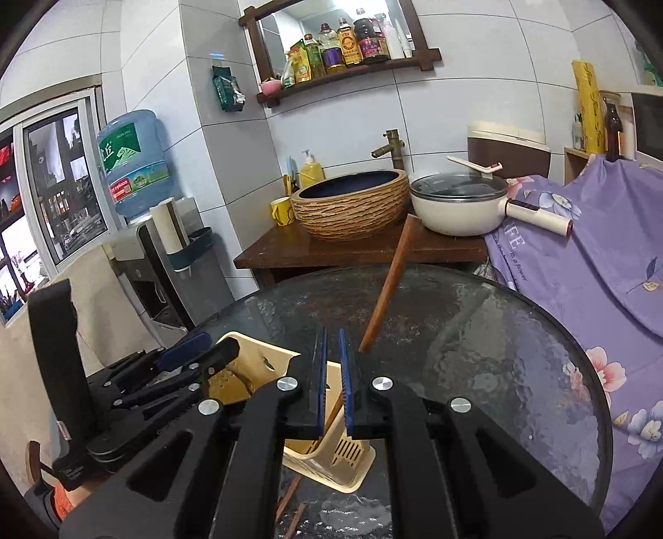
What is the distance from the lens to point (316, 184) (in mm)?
913

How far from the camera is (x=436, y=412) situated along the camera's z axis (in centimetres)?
6.8

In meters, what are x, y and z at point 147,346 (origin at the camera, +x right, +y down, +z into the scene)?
(-0.851, 0.365, 0.914)

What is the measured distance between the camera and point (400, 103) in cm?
80.1

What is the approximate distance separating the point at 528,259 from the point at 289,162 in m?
0.99

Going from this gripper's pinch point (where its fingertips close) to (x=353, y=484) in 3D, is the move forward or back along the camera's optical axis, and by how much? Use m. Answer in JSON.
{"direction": "forward", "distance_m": 0.060}

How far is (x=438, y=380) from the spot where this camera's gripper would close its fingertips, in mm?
240

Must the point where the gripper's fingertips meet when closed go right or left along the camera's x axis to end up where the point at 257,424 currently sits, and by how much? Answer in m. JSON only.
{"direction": "left", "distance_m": 0.021}

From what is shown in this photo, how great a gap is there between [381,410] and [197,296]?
0.96 meters

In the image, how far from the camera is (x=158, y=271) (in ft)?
2.35

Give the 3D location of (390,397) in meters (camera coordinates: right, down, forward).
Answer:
(0.018, 0.040, 0.070)

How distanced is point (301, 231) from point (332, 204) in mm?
295

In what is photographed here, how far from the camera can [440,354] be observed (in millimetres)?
326

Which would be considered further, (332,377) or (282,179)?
(282,179)

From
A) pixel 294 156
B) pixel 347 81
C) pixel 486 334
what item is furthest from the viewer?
pixel 294 156

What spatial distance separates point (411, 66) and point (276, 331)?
38.91 inches

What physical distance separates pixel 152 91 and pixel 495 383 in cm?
132.1

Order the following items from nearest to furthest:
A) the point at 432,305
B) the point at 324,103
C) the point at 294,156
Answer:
the point at 432,305 → the point at 324,103 → the point at 294,156

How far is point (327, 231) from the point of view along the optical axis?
727mm

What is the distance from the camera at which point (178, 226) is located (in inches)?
27.39

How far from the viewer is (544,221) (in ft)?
1.34

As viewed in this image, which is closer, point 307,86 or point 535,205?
point 535,205

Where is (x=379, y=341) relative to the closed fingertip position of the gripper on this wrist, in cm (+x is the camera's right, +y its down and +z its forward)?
(7.5, 7.9, 25.4)

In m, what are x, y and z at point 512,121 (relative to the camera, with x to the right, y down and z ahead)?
(0.692, -0.558, 0.667)

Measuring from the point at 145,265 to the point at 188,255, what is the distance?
180mm

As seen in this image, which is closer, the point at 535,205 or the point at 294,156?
the point at 535,205

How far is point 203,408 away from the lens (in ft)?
0.20
